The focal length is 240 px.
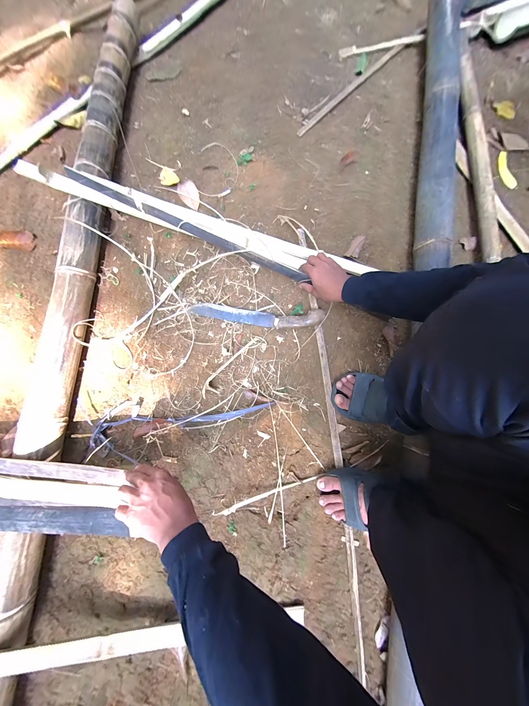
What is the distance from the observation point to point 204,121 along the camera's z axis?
788 mm

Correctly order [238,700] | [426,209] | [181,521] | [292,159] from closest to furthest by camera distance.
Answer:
1. [238,700]
2. [181,521]
3. [426,209]
4. [292,159]

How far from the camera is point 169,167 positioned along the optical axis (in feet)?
2.42

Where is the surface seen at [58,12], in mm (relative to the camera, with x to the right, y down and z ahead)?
(-795, -1314, 911)

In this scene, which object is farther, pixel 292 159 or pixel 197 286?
pixel 292 159

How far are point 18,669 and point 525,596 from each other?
77.6 cm

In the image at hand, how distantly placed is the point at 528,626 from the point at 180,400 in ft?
1.92

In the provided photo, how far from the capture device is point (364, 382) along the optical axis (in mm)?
572

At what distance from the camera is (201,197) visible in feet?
2.39

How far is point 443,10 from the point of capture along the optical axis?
84.1 centimetres

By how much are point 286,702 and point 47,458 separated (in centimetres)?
57.5

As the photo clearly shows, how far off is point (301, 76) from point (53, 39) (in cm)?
88.7

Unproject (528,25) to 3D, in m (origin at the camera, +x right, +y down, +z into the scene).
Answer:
(1.077, -1.336, 0.963)

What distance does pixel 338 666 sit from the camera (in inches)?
7.86

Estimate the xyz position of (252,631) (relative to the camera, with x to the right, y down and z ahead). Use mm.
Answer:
(-10, 251, 213)

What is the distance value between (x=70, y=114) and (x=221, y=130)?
0.47m

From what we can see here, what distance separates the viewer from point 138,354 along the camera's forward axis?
619 millimetres

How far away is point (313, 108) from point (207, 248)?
0.69 meters

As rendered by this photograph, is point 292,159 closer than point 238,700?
No

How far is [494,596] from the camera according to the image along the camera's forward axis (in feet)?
0.57

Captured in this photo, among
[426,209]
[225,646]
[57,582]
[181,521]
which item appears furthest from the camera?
[426,209]

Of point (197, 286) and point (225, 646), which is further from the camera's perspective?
point (197, 286)

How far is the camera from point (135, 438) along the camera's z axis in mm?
570
